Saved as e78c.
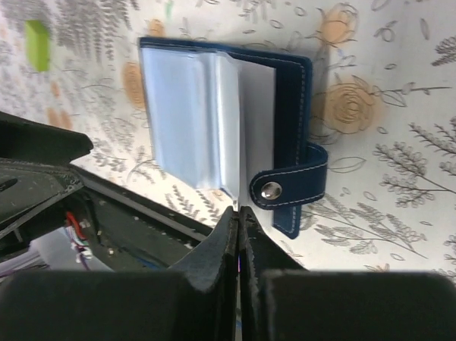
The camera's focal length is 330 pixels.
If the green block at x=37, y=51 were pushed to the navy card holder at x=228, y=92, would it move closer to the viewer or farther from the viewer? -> closer
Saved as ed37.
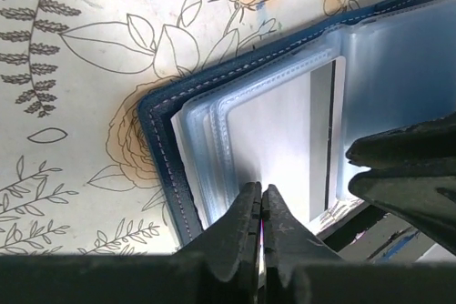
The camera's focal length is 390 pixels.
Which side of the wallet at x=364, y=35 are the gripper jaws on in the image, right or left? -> left
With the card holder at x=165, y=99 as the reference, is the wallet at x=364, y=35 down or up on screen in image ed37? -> up
